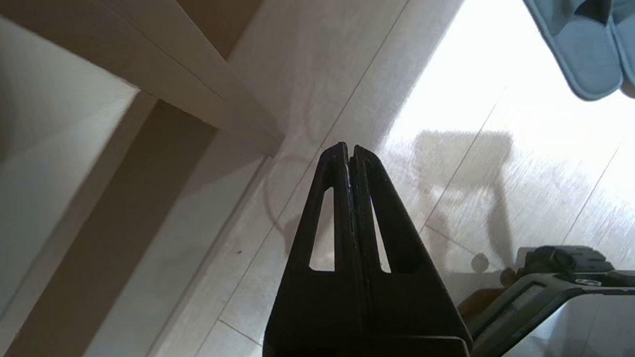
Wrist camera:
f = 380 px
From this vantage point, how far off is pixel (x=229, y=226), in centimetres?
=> 58.7 centimetres
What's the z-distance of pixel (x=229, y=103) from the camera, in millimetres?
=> 265 millimetres
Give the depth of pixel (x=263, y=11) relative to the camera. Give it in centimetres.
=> 58.2 centimetres
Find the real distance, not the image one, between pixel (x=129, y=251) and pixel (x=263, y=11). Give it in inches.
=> 15.9 inches
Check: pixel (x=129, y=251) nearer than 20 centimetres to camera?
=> nope
